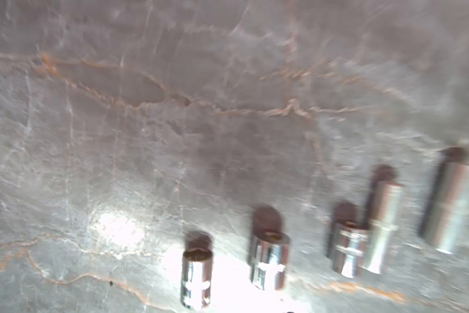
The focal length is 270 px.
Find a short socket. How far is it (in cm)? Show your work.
Location: (197, 258)
Edges: (181, 277), (211, 279)
Size in pixels = √((211 - 181)² + (279 - 277)²) = 30 px
Real size ≈ 1.5 cm
Depth = focal length · real size / size in pixels = 270 · 1.5 / 30 = 13.5 cm
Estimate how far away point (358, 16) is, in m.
0.141
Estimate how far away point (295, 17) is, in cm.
13.8
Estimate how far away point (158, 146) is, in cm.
14.2
